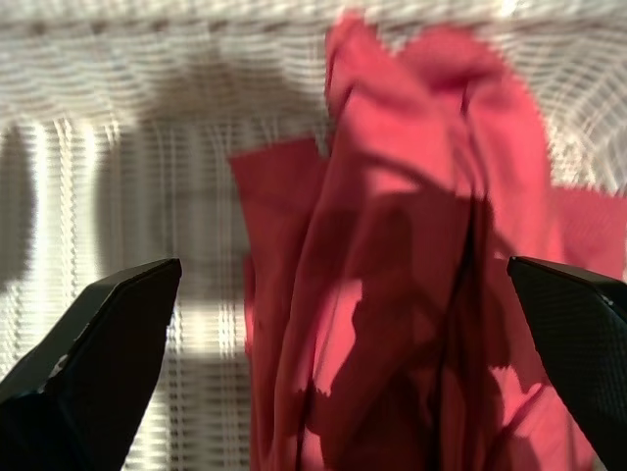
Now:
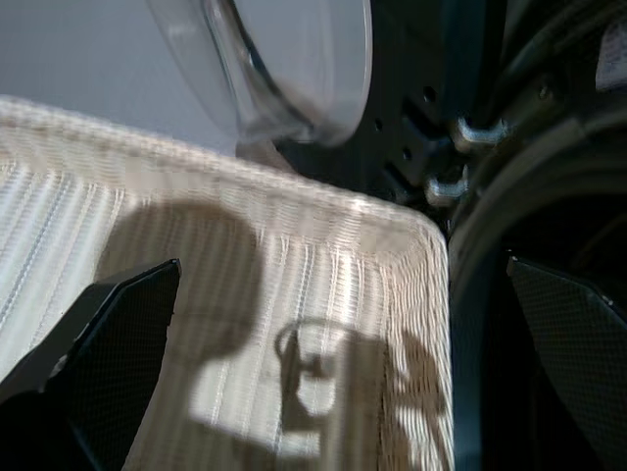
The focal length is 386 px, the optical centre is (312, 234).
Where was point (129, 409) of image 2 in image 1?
on the gripper
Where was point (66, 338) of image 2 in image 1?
on the gripper
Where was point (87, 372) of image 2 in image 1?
on the gripper
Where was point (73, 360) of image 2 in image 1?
on the gripper
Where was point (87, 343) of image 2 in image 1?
on the gripper
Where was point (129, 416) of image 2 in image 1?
on the gripper
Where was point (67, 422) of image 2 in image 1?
on the gripper
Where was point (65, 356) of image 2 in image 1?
on the gripper
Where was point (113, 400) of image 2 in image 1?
on the gripper
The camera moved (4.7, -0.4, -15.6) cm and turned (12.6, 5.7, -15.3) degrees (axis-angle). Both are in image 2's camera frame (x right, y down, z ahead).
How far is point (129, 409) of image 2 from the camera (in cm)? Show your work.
In image 1: it moves with the camera, so can't triangulate
Depth: about 7.8 cm
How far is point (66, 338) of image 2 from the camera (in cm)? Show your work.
In image 1: it moves with the camera, so can't triangulate
Depth: about 6.7 cm
